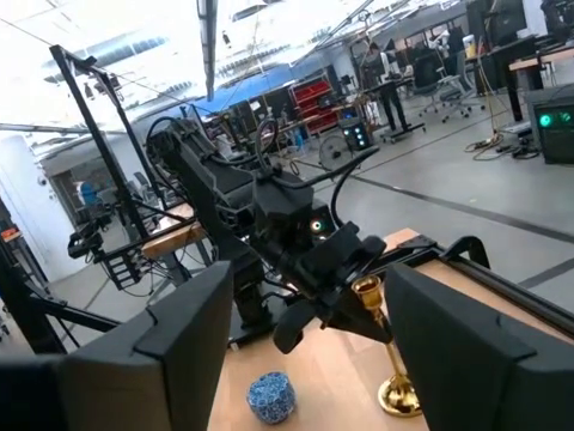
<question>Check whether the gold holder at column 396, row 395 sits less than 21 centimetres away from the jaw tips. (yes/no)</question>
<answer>No</answer>
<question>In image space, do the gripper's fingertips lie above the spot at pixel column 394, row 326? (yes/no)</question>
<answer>Yes</answer>
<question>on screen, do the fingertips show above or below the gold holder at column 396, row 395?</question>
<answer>Above</answer>
